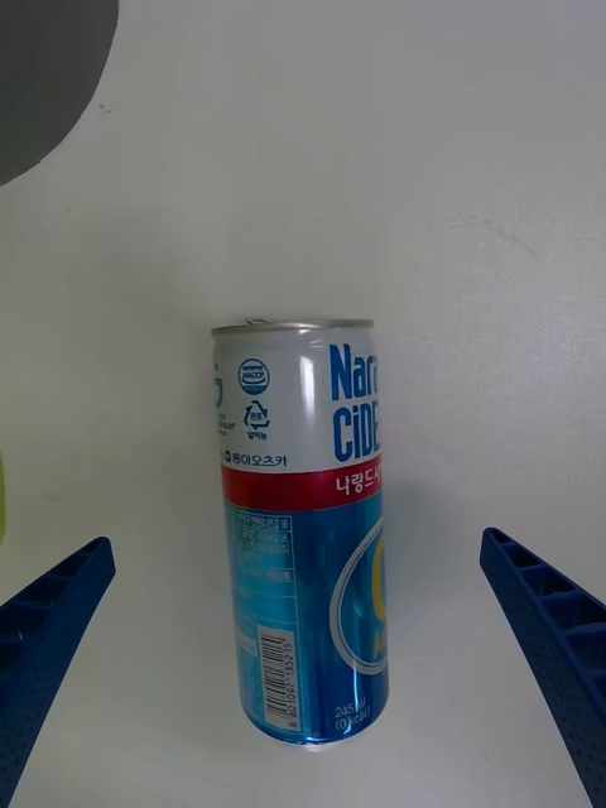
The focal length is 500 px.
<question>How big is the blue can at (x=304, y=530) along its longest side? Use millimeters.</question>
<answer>128 mm</answer>
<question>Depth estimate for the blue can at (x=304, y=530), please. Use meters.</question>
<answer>0.141 m</answer>
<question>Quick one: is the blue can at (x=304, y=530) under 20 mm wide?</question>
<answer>No</answer>
